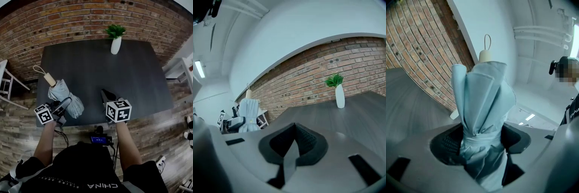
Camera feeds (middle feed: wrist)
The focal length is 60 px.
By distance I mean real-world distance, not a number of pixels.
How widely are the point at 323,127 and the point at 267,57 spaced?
1.037m

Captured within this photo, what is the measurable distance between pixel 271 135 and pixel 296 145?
296 mm

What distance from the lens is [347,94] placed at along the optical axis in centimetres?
48.4

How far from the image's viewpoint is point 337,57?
0.428 meters

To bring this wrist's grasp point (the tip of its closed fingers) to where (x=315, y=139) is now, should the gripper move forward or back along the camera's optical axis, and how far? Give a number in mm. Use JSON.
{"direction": "back", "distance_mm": 51}

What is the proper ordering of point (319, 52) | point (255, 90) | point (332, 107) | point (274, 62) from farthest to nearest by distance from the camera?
point (255, 90)
point (274, 62)
point (319, 52)
point (332, 107)

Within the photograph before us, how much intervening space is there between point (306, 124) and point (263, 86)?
1057mm

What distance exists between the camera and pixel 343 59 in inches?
15.95

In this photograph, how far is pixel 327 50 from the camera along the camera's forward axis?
1.514ft

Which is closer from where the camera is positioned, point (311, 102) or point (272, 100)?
point (311, 102)

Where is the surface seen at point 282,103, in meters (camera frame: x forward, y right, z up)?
(0.991, -0.129, -0.122)

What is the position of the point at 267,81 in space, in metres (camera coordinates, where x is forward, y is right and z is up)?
(1.027, -0.416, 0.277)

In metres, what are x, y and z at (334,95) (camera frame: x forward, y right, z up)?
(0.570, 0.536, 0.005)

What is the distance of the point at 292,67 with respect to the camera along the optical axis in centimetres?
72.6

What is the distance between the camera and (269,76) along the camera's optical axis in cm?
97.5

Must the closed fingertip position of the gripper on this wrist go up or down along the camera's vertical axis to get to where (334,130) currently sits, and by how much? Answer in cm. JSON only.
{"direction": "down", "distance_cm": 14.5}

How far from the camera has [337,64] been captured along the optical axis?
45.9cm

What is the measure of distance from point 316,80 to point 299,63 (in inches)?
12.35

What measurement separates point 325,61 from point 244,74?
1.722 m

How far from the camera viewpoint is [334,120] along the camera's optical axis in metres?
0.303

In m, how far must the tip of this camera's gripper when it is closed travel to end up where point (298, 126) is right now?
0.019

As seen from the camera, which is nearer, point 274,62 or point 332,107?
point 332,107

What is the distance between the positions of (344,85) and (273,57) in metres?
0.968

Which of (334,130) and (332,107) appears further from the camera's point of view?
(332,107)

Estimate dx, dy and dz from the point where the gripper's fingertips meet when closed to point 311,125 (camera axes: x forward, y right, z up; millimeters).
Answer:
(262, 151, -160)

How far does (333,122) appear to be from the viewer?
294 millimetres

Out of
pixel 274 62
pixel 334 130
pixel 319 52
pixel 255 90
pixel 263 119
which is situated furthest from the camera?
pixel 255 90
